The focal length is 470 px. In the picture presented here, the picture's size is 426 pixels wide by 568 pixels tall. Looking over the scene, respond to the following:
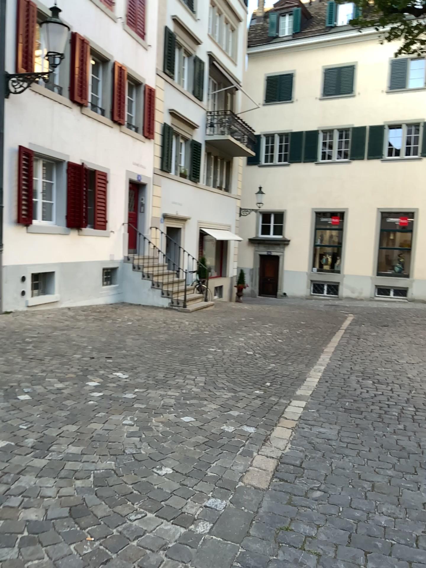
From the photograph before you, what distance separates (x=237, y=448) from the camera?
9.95 feet

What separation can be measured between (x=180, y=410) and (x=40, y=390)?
118 centimetres

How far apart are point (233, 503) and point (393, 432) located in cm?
159

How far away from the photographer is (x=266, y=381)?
4.67m

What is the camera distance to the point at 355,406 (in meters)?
4.00

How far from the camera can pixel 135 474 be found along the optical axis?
101 inches

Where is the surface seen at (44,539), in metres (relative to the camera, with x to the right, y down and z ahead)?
(-0.70, 1.10, 1.99)

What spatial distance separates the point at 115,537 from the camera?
2.05 m

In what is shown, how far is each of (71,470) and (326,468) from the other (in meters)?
1.48

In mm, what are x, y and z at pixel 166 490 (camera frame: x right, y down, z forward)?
(-235, 1092, 2439)

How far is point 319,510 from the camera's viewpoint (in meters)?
2.37

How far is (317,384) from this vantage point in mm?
4668

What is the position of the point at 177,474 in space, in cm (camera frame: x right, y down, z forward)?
(-19, 108, 261)

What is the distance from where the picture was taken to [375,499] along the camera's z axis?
2490mm

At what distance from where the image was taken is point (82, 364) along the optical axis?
485 centimetres
